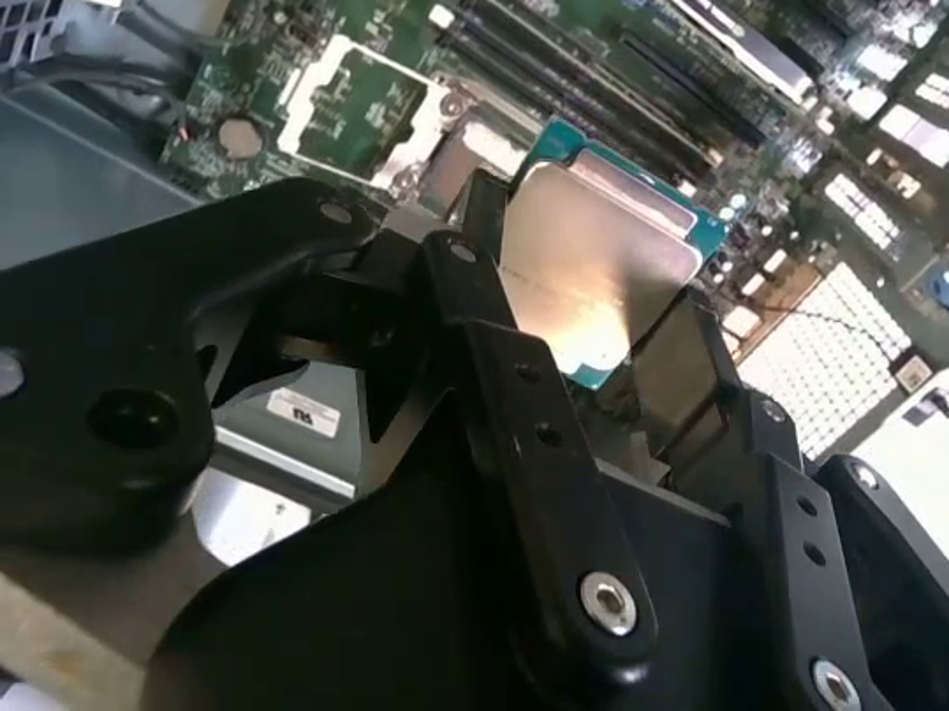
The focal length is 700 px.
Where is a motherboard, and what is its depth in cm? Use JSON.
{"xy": [698, 14], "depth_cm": 26.0}
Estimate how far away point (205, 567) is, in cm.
6.1
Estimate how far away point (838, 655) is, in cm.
6.9
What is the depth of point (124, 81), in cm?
34.3
